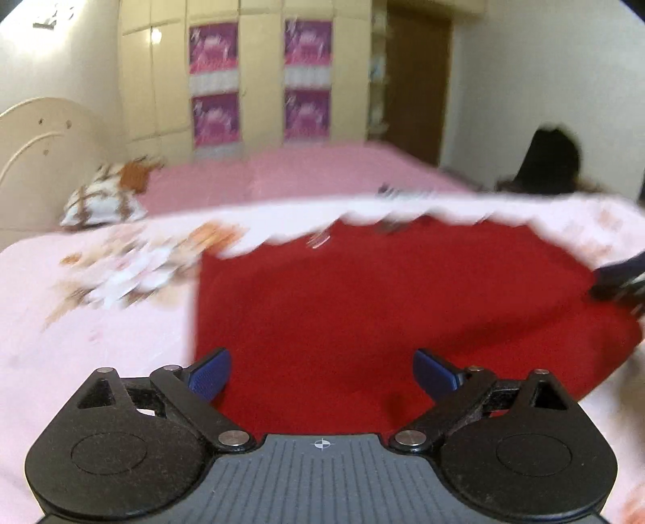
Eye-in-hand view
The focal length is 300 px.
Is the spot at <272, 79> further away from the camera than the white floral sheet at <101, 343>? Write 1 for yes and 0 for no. 1
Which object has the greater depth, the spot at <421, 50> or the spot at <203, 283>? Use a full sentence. Depth comparison of the spot at <421, 50> and the spot at <203, 283>: the farther is the spot at <421, 50>.
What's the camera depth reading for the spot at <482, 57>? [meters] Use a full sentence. Looking through the camera, the spot at <482, 57> is about 2.13 metres away.
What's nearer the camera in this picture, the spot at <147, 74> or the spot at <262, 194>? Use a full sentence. Weighing the spot at <147, 74> against the spot at <262, 194> for camera distance, the nearer is the spot at <262, 194>.
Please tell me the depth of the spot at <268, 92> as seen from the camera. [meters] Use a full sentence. From the lens, the spot at <268, 92> is about 2.04 metres away.
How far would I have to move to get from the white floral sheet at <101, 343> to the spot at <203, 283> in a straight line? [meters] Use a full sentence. The vector from the white floral sheet at <101, 343> to the spot at <203, 283> has a length of 0.11 metres.
